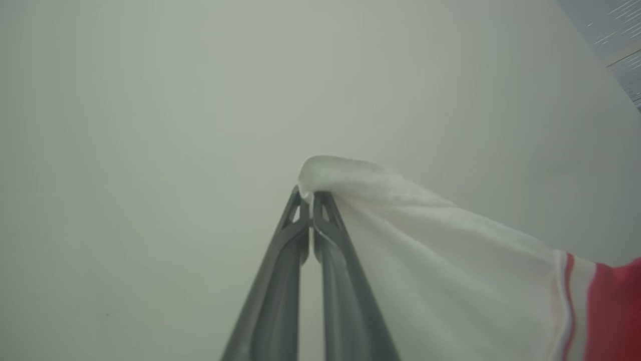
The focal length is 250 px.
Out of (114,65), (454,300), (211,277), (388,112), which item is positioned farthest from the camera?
(114,65)

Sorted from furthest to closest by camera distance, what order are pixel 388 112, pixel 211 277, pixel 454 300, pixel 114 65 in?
pixel 114 65
pixel 388 112
pixel 211 277
pixel 454 300

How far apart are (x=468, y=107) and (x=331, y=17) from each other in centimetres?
24.7

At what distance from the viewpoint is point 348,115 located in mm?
274

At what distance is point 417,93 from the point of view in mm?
280

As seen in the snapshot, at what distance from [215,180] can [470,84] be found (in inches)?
12.10

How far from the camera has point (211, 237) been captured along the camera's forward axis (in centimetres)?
23.6

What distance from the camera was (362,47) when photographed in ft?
1.060

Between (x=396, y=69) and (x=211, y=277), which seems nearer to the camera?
(x=211, y=277)

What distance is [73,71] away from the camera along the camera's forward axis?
35.5 cm

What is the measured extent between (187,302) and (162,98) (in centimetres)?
23.8

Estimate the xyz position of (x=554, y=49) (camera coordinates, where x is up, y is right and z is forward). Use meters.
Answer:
(0.188, 0.359, 0.359)

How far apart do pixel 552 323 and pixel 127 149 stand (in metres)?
0.461

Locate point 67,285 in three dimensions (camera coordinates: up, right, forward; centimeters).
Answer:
(-15.0, -33.3, 30.6)

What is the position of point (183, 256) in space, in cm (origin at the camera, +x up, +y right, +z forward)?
(-8.1, -13.0, 23.1)

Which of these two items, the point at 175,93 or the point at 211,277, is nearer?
the point at 211,277

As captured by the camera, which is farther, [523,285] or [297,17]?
[297,17]

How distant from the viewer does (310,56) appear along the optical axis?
0.317m

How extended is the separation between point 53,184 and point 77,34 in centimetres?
23.6

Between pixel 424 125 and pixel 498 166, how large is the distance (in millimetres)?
172

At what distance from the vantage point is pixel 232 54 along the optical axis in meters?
0.322

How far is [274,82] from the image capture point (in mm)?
294

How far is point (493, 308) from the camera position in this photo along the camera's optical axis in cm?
20.9
